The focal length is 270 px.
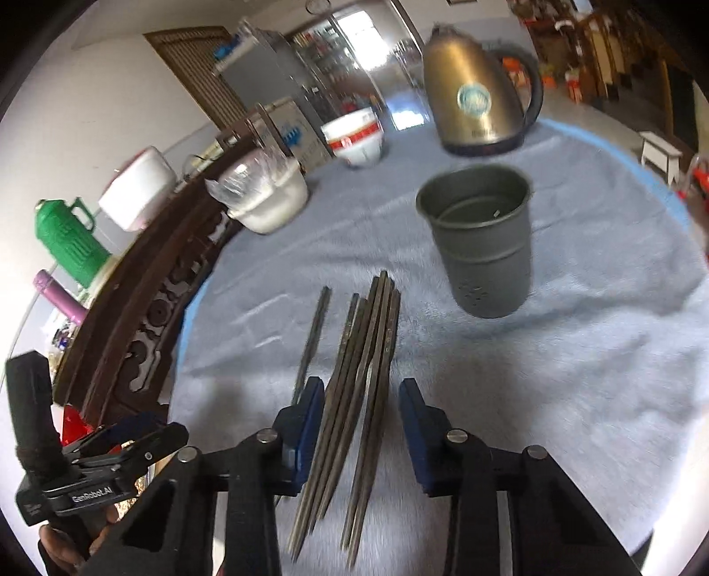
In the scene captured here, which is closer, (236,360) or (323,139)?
(236,360)

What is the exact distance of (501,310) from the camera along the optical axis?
209 millimetres

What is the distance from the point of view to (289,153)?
1.378 m

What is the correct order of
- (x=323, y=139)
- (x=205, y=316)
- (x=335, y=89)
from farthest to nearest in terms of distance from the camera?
(x=335, y=89) → (x=323, y=139) → (x=205, y=316)

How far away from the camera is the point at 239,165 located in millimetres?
455

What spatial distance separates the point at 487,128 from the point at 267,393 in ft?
1.573

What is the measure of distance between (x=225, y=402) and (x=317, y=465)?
0.545ft

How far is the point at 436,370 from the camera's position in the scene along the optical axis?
21.1 centimetres

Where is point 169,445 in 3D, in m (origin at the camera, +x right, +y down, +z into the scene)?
(-0.136, 0.095, 0.144)

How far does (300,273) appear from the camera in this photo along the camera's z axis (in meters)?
0.386

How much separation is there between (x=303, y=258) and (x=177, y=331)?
13.99 inches

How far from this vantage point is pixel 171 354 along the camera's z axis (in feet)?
1.589

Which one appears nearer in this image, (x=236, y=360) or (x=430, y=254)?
(x=430, y=254)

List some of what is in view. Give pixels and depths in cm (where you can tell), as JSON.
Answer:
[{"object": "single chopstick", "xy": [313, 337], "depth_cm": 29.7}, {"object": "holder cup", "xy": [481, 248], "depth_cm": 16.0}, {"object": "green thermos", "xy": [71, 244]}]

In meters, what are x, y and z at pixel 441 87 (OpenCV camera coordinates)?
(0.127, -0.344, 0.296)

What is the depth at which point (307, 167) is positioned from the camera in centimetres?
195.2

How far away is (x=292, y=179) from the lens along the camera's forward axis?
0.479m

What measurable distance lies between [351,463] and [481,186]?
0.247 metres
